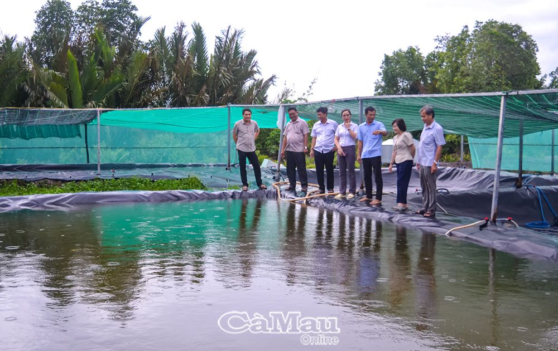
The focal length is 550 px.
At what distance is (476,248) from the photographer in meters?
6.51

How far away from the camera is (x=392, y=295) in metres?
4.48

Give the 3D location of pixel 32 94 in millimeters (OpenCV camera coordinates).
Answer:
(-8879, -2926, 19859)

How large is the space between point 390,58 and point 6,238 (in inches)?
1357

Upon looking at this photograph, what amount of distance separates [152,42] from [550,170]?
17.6 m

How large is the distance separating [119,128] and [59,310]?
44.9 feet

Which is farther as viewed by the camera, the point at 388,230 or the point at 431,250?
the point at 388,230

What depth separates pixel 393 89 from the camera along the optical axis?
38.0m

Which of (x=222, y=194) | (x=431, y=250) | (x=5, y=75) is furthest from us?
(x=5, y=75)

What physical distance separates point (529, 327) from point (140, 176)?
37.9ft

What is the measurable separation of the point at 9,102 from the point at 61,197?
36.8ft

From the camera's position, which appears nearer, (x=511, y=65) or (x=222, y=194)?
(x=222, y=194)

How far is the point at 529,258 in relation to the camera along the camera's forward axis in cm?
597

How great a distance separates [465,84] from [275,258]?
82.8 ft

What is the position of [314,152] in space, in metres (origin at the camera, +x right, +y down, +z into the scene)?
(0.72, -0.45, 11.03)

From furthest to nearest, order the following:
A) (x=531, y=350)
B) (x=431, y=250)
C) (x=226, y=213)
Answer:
(x=226, y=213)
(x=431, y=250)
(x=531, y=350)

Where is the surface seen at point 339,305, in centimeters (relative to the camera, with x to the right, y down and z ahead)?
(46, 99, 421)

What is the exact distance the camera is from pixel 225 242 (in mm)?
6688

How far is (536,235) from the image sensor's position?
664 cm

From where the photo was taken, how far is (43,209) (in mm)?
10016

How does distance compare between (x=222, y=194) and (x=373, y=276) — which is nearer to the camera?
(x=373, y=276)

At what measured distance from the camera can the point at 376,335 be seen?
11.7ft

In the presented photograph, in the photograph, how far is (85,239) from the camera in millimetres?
6844
